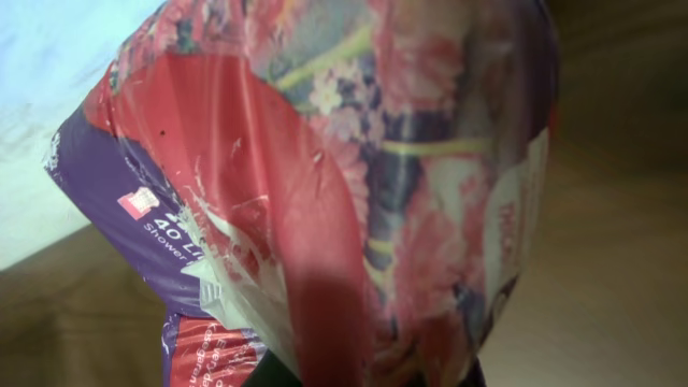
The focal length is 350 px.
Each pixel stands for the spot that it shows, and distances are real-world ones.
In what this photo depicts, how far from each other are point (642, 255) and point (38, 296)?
2.538 feet

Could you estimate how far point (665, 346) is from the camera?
0.525 ft

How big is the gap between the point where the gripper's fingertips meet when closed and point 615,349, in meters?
0.159

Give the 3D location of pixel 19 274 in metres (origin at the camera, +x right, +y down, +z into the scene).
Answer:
(-0.586, 0.151, 0.631)

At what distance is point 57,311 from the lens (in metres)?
0.523

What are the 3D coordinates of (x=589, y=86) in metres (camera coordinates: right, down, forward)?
(0.137, -0.058, 0.190)

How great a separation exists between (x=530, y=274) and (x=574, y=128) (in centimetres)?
8.5

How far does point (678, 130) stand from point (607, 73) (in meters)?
0.043

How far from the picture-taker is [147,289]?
39.1cm

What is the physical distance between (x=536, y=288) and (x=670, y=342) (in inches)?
2.20

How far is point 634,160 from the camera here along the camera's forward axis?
175 millimetres

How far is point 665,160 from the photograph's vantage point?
0.554 feet

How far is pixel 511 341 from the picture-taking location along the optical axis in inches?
7.61

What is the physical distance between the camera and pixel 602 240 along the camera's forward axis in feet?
0.584

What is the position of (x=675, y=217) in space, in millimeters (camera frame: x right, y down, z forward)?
(159, 12, 164)

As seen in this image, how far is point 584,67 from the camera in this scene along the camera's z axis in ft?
0.631

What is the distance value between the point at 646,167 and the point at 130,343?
493 millimetres

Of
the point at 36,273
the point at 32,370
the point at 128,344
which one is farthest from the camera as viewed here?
the point at 36,273

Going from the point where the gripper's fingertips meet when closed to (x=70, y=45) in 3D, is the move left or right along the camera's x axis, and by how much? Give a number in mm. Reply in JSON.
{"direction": "left", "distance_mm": 143}

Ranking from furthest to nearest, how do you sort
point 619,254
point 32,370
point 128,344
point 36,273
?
point 36,273
point 32,370
point 128,344
point 619,254

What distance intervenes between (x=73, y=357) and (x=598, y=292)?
60.7cm

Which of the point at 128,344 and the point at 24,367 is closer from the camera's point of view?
the point at 128,344

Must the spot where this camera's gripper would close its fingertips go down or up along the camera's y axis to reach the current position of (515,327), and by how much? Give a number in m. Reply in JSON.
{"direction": "down", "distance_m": 0.041}

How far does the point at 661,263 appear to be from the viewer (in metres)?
0.165

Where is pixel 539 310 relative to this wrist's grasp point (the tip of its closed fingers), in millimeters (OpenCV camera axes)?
(108, 29, 93)

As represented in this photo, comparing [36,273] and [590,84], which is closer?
[590,84]

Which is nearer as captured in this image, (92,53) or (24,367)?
(92,53)
